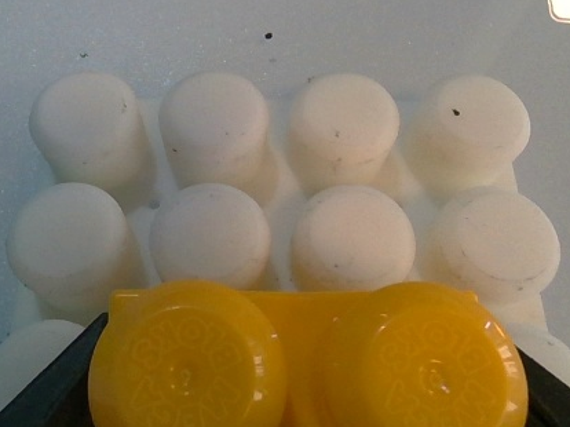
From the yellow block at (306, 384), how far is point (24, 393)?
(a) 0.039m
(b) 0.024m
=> (a)
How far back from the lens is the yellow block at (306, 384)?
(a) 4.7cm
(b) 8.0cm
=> (b)
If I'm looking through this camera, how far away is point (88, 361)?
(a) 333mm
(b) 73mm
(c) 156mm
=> (b)
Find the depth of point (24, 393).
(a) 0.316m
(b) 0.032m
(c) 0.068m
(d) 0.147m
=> (c)
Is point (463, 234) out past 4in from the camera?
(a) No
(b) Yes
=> (b)
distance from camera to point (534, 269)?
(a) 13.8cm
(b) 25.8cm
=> (a)
